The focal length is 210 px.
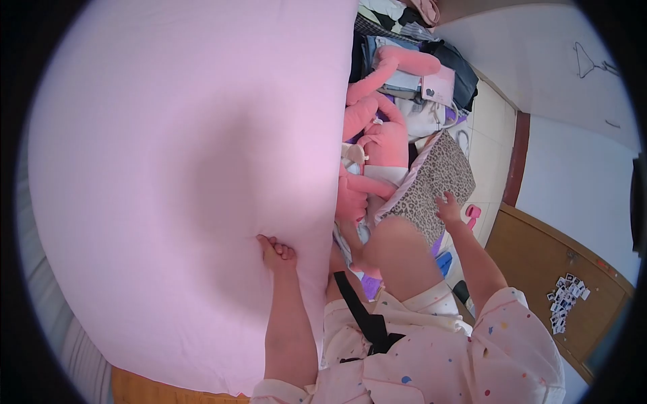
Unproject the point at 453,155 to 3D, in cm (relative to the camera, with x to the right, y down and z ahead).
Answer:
(62.2, -25.2, 91.5)

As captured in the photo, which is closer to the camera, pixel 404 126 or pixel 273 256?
pixel 273 256

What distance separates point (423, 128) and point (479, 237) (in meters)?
1.924

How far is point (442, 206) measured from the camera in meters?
0.501

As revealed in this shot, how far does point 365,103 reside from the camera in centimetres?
83.4

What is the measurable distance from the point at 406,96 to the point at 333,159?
0.749 m

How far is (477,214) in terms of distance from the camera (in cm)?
162.5

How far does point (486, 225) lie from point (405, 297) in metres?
2.299

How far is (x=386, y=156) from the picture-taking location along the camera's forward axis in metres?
0.893

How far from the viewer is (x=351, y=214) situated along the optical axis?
1.011 metres

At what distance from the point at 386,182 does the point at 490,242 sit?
232.1cm

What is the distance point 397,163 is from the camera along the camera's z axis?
36.28 inches

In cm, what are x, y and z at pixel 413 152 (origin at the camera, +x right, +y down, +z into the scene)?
(43.4, -28.0, 102.9)

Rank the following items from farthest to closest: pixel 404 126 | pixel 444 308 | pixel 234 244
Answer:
1. pixel 404 126
2. pixel 234 244
3. pixel 444 308

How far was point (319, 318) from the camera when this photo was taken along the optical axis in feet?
2.148

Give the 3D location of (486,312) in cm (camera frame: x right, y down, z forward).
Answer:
(23.1, 16.2, 21.3)

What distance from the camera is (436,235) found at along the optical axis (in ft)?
3.125

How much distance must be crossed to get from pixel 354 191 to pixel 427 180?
36.5cm

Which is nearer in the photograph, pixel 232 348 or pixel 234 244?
pixel 234 244

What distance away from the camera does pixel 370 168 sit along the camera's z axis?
965 mm

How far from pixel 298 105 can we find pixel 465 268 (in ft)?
1.665

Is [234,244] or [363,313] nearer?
[363,313]

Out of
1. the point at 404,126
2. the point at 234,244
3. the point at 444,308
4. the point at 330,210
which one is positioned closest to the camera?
the point at 444,308
